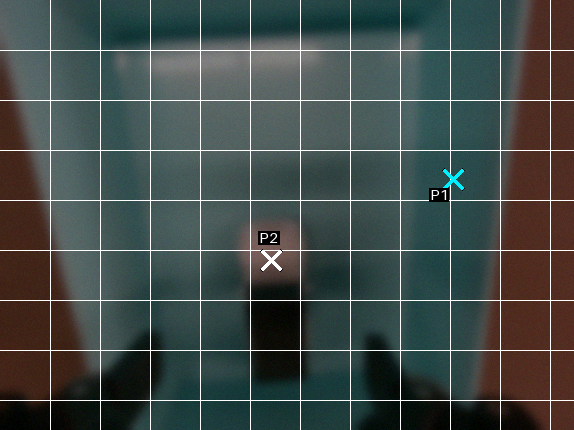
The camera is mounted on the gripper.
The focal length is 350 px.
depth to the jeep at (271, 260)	256 millimetres
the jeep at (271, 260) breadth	43 millimetres
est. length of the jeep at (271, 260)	122 millimetres
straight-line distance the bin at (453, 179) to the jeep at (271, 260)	136 millimetres
